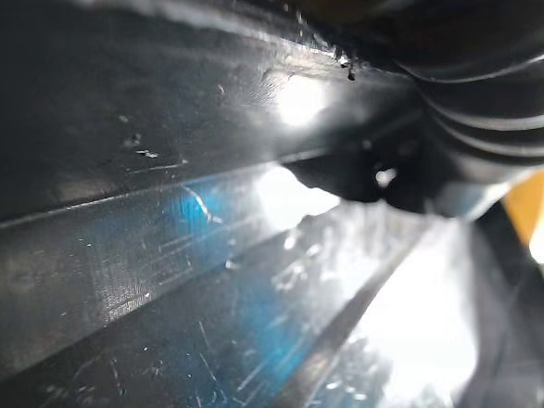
Operator: What's the depth to pixel (80,196)? I need it in inches. Digits only.
Robot: 2.4
Operator: I'd like to know the distance between pixel (132,148) and pixel (138,184). I need it in inches. Digits only.
Robot: 0.7
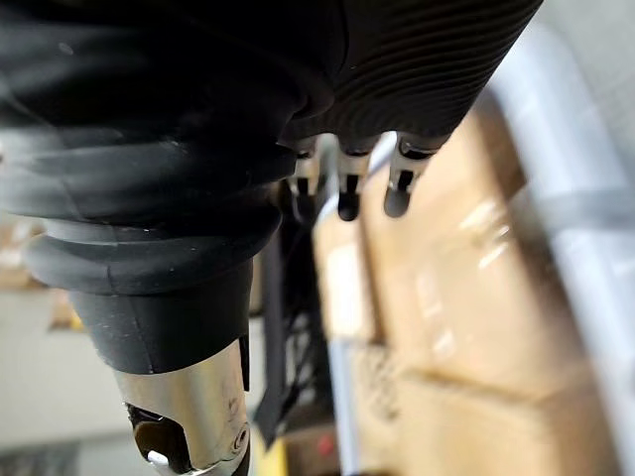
Operator: What's the depth to pixel (384,69)? I need it in inches. Digits only.
Robot: 2.8
Operator: I'd like to know the distance between pixel (206,247) and pixel (200,300). I need it in inches. Digits only.
Robot: 0.6
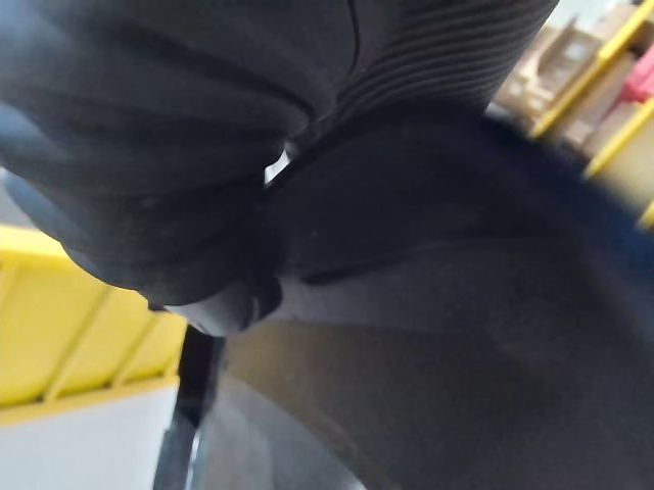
Operator: What's the depth to pixel (236,125)? I need it in inches. Digits only.
Robot: 2.6
Operator: I'd like to know the distance between pixel (298,130) and pixel (480,71). I need it in inches. Digits only.
Robot: 2.4
